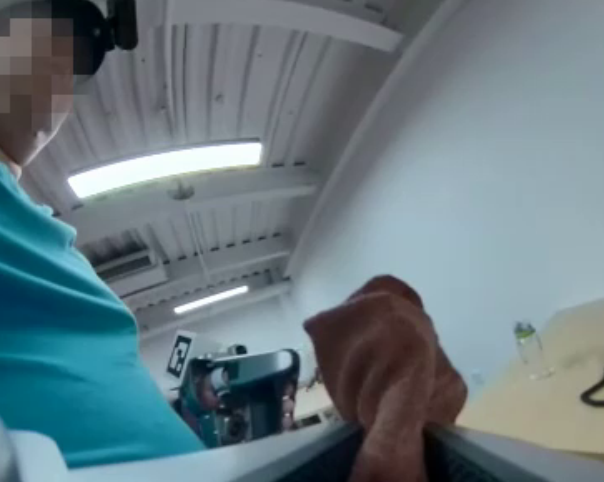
Prompt: distance between the brown cloth @ <381, 389> and the point at <326, 250>?
(1) 49.1 feet
(2) 4.9 feet
(3) 22.7 feet
(4) 10.5 feet
Response: (4) 10.5 feet

Prompt: distance between the point at <493, 140> and the point at <326, 93>?
(1) 2.3 feet
(2) 4.8 feet
Response: (2) 4.8 feet

Prompt: distance between the point at <375, 143> and the point at <410, 403>?
(1) 7.2 feet
(2) 13.4 feet
Response: (1) 7.2 feet

Prompt: distance between the point at <548, 403> and the point at <408, 266>?
(1) 5.3 feet
(2) 2.6 feet
Response: (1) 5.3 feet

Prompt: The brown cloth @ <381, 389> — depth?
(1) 0.3 feet
(2) 2.8 feet
(3) 0.6 feet
(4) 1.3 feet
Response: (1) 0.3 feet

Prompt: How far away does the point at <326, 93> sit from the point where this was shot?
(1) 4.7 feet
(2) 7.0 feet
Response: (2) 7.0 feet

Prompt: Camera-to-point at <493, 140> range?
(1) 5.1 feet
(2) 3.5 feet
(3) 2.5 feet
(4) 7.2 feet
Response: (2) 3.5 feet

